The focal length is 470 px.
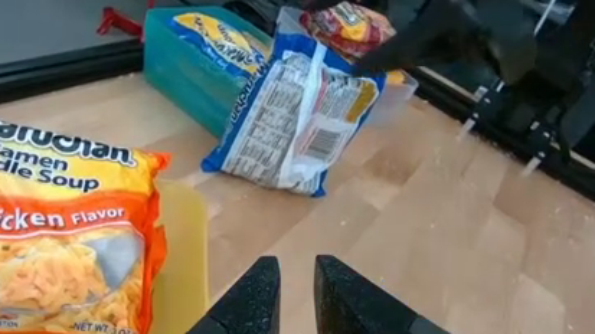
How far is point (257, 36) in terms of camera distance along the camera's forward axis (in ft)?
1.569

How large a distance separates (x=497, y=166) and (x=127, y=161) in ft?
1.856

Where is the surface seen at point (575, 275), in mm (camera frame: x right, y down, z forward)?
(291, 116, 514)

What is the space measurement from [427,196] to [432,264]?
0.362ft

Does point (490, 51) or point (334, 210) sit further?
point (334, 210)

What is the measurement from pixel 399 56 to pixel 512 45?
0.213ft

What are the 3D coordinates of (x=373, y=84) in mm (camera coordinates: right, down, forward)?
(58, -63, 372)

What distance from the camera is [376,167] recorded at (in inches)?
20.64

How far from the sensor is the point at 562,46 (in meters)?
0.629

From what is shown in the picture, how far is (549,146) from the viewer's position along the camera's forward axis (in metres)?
0.726

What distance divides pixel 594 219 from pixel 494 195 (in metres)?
0.174

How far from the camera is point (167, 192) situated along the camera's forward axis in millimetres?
266

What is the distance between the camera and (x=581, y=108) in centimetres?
111.1

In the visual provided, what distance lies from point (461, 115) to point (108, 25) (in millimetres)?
2003

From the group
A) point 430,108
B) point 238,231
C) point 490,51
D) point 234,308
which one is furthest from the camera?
point 430,108

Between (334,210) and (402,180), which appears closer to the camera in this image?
(334,210)

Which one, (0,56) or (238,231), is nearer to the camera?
(238,231)

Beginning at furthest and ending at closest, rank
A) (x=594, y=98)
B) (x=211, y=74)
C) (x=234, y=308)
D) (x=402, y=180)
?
(x=594, y=98)
(x=402, y=180)
(x=211, y=74)
(x=234, y=308)

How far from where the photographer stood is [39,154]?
0.212 meters

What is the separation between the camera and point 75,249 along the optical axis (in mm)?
189

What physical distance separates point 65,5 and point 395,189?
230.8 centimetres

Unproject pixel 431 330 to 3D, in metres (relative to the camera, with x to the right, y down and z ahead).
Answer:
(0.020, 0.024, 0.070)

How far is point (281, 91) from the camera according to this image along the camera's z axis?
0.361m
